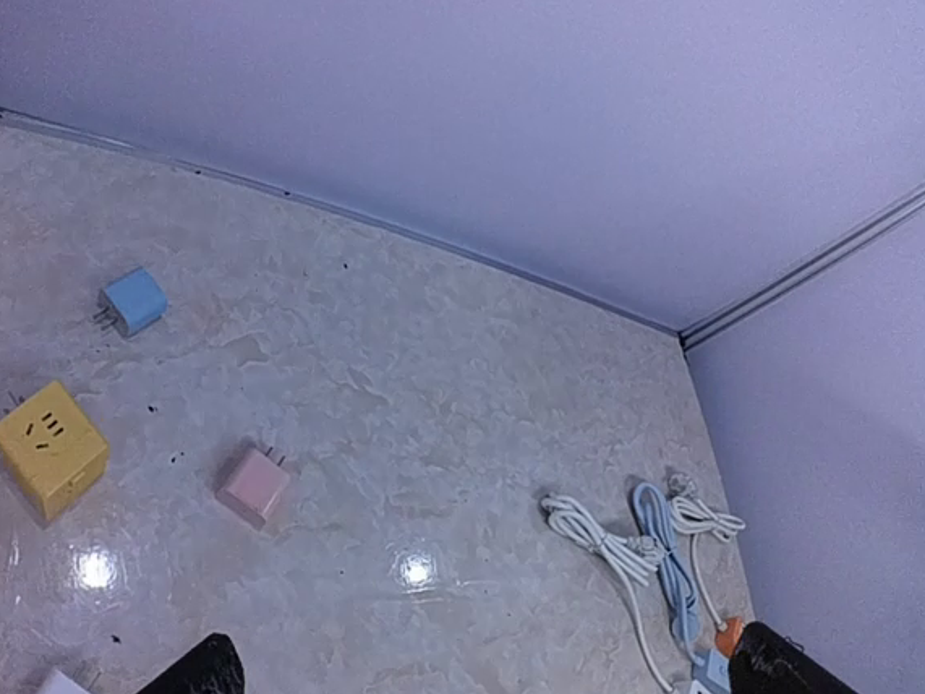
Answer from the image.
Judging by the picture, is the gripper right of the pink plug @ (251,492) or left of it?
A: right B: left
-> A
To reach the pink plug @ (251,492), which way would the yellow plug cube @ (52,448) need to slide across the image, right or left?
A: left B: right
-> B
